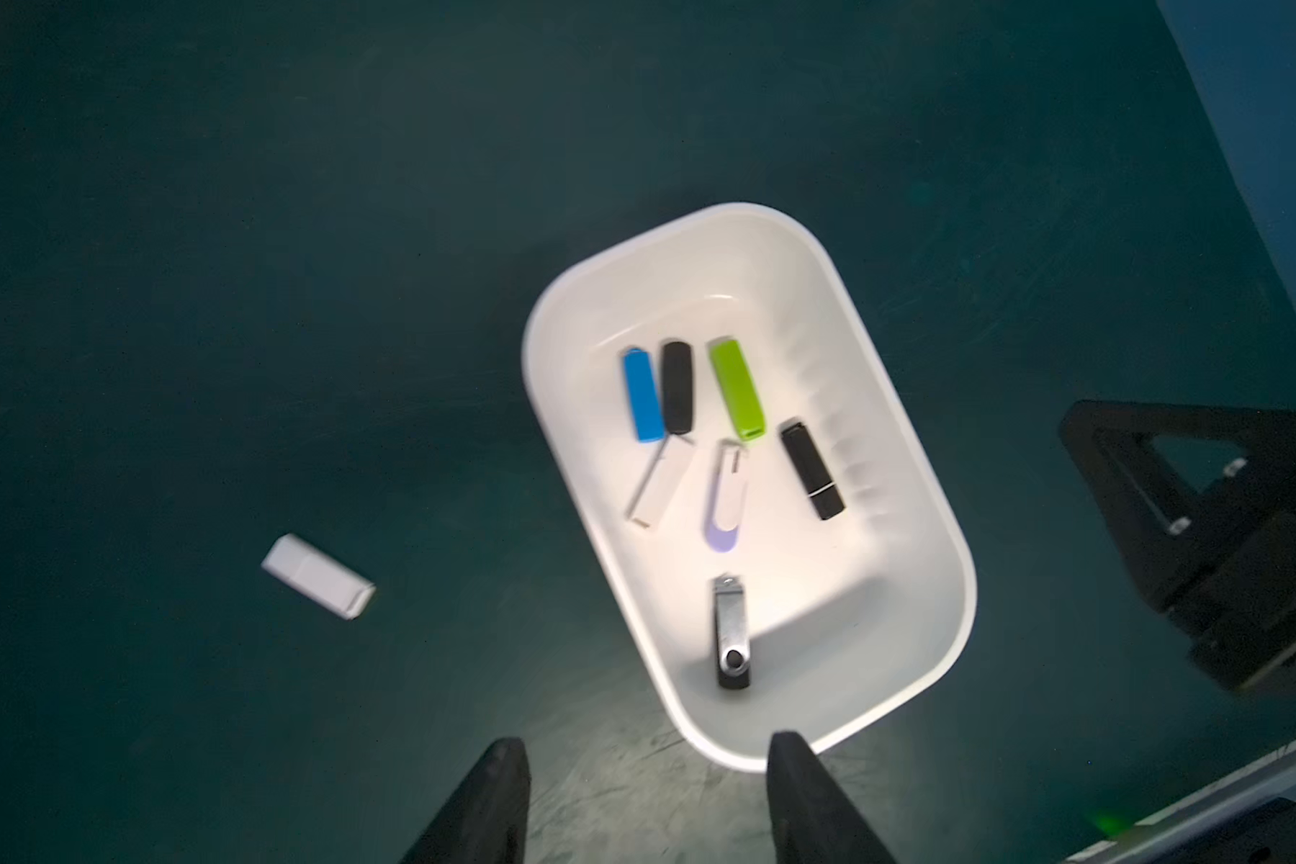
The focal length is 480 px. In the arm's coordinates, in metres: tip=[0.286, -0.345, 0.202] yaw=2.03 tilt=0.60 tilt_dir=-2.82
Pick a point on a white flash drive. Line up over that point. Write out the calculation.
White flash drive: at (675, 454)
Going straight down, the gripper lands at: (626, 603)
Offset right in the image ≈ 0.031 m
Offset up in the image ≈ 0.071 m
Image right, in the arm's axes = (cos(yaw), sin(yaw)) = (cos(2.03), sin(2.03)) = (-0.443, 0.896)
Image up, in the arm's axes = (-sin(yaw), cos(yaw)) = (-0.896, -0.443)
Move = offset right × image right + offset up × image up = 0.031 × (-0.443, 0.896) + 0.071 × (-0.896, -0.443) = (-0.077, -0.004) m
Goal = tip + move = (0.286, -0.345) + (-0.077, -0.004) = (0.209, -0.349) m
Length of the move = √((-0.077)² + (-0.004)²) = 0.077 m
Already lined up (within 0.02 m)? 0.077 ≥ 0.02, so no
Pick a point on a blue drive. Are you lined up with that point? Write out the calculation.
Blue drive: at (646, 409)
Going straight down, the gripper lands at: (626, 603)
Offset right in the image ≈ 0.013 m
Offset up in the image ≈ 0.094 m
Image right, in the arm's axes = (cos(yaw), sin(yaw)) = (cos(2.03), sin(2.03)) = (-0.443, 0.896)
Image up, in the arm's axes = (-sin(yaw), cos(yaw)) = (-0.896, -0.443)
Move = offset right × image right + offset up × image up = 0.013 × (-0.443, 0.896) + 0.094 × (-0.896, -0.443) = (-0.090, -0.030) m
Goal = tip + move = (0.286, -0.345) + (-0.090, -0.030) = (0.196, -0.375) m
Length of the move = √((-0.090)² + (-0.030)²) = 0.095 m
Lined up (within 0.02 m)? 0.095 ≥ 0.02, so no
